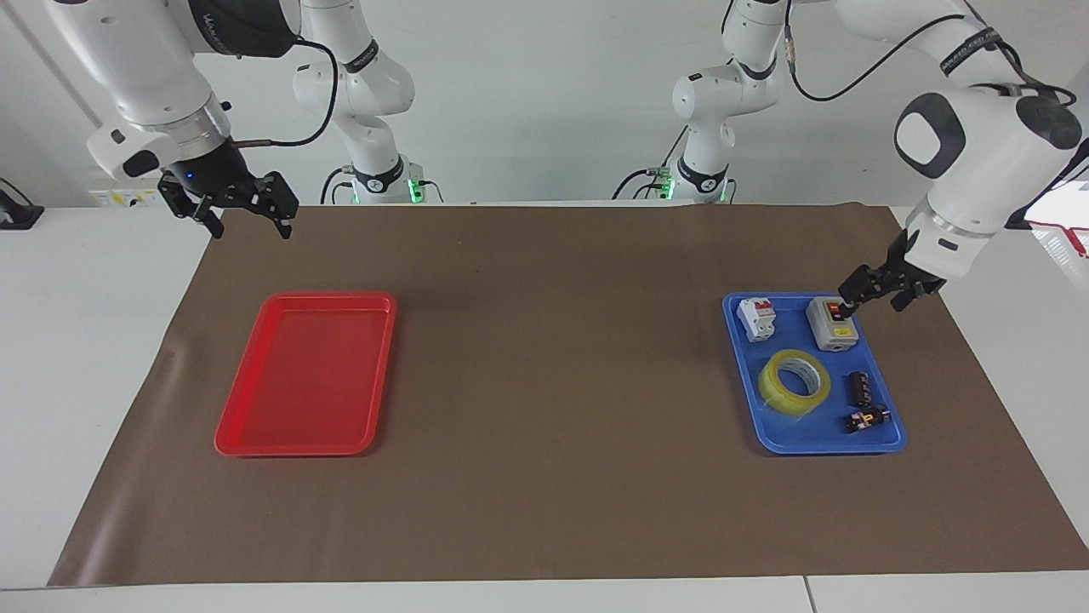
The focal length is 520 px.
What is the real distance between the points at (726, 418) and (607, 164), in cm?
124.2
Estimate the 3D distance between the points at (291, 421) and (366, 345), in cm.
18.8
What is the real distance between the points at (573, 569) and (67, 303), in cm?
111.7
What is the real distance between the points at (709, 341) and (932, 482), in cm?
42.8
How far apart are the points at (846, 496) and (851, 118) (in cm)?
147.8
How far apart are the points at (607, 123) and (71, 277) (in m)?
1.508
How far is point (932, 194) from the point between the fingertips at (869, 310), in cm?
22.4
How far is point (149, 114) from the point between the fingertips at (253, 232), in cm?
22.8
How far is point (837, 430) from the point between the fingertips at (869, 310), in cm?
24.5
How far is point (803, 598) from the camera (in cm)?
77.3
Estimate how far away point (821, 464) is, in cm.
89.1
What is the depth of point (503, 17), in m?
1.495
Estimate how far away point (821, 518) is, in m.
0.841
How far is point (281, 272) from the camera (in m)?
1.116
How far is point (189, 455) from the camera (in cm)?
88.2
